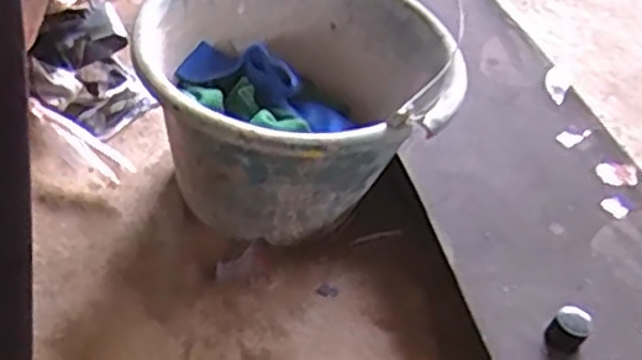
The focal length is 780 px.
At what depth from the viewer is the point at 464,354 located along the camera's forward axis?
572 mm

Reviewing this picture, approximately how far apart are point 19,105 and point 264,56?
0.371 metres

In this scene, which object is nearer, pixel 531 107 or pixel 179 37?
pixel 179 37

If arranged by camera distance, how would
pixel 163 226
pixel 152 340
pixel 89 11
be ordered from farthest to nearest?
1. pixel 89 11
2. pixel 163 226
3. pixel 152 340

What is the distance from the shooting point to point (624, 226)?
2.203 feet

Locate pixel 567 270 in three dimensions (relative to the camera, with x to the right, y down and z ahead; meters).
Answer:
(0.180, 0.070, 0.626)

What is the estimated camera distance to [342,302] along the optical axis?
2.103 ft

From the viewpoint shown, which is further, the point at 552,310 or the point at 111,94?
the point at 111,94

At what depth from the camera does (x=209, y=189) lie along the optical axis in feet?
2.055

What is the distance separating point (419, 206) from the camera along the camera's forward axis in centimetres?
64.9

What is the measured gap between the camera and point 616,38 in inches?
41.03

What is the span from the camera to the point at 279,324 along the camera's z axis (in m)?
0.613

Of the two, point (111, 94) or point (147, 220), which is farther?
point (111, 94)

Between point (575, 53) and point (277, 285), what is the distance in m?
0.505

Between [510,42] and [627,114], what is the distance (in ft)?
0.556

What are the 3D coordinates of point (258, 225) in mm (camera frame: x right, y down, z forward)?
(-53, 37, 647)

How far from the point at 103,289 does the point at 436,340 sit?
258 millimetres

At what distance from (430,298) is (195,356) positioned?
0.600 feet

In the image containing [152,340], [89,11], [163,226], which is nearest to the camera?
[152,340]

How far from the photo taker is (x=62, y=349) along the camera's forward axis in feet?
1.816

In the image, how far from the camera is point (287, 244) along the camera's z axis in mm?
678

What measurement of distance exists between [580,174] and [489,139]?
0.257ft

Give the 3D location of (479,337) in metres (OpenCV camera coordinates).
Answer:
(0.108, 0.111, 0.568)
